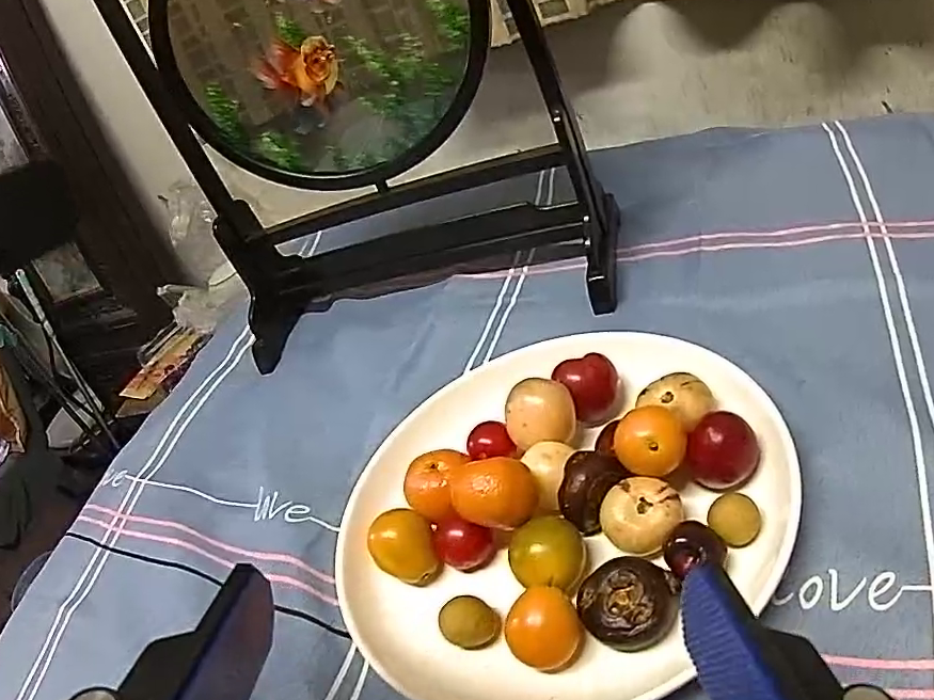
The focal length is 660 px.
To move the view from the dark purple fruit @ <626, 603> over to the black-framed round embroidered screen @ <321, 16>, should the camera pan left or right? left
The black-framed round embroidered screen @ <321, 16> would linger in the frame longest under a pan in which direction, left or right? left
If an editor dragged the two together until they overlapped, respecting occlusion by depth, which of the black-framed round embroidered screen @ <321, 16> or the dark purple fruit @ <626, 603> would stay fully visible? the dark purple fruit
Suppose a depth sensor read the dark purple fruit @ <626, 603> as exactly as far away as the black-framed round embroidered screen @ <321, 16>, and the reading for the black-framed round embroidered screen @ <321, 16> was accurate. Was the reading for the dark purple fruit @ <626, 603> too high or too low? too high
